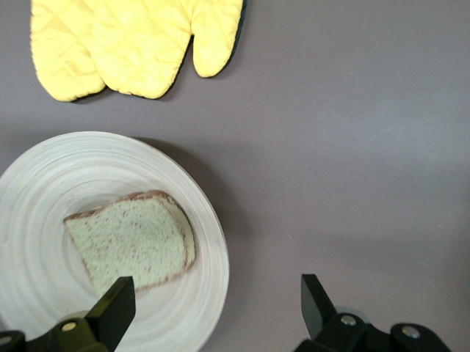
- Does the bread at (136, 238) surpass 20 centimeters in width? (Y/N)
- N
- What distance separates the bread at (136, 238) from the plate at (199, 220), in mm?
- My estimate is 74 millimeters.
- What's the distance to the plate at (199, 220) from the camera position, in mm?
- Depth: 302 millimeters.
